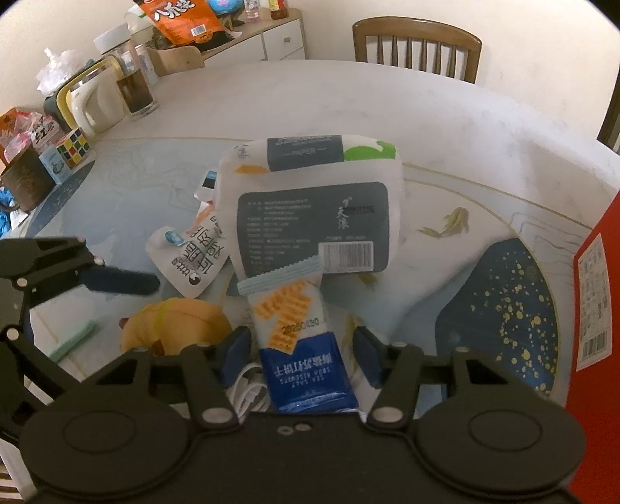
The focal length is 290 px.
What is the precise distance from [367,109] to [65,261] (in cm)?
35.5

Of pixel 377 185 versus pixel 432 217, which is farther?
pixel 432 217

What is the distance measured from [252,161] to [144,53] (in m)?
0.69

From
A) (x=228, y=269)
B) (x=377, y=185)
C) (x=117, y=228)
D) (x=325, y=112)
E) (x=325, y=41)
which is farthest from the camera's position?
(x=325, y=41)

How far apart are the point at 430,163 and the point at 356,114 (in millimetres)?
121

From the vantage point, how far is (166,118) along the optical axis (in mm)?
404

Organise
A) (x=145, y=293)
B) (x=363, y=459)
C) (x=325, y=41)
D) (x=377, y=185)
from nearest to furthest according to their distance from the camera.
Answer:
1. (x=363, y=459)
2. (x=377, y=185)
3. (x=145, y=293)
4. (x=325, y=41)

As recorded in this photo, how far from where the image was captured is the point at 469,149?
10.23 inches

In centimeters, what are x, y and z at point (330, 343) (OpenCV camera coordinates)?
(1.4, 4.1, 14.8)

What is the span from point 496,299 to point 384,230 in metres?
0.10

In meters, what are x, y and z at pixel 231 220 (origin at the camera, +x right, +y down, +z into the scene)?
(-0.046, -0.028, 0.178)

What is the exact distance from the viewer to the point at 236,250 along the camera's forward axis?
0.18m

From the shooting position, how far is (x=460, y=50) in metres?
0.68

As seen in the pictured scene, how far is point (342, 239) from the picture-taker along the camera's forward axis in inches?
6.59

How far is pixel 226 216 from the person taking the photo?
17.8 cm

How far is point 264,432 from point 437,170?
0.27 metres

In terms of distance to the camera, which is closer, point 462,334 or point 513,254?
point 462,334

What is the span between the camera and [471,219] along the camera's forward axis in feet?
0.68

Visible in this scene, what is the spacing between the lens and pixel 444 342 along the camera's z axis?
0.521 feet

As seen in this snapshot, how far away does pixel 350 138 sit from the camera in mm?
155

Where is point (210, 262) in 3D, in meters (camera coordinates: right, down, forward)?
(-0.070, -0.002, 0.208)

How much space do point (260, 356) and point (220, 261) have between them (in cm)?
8.9
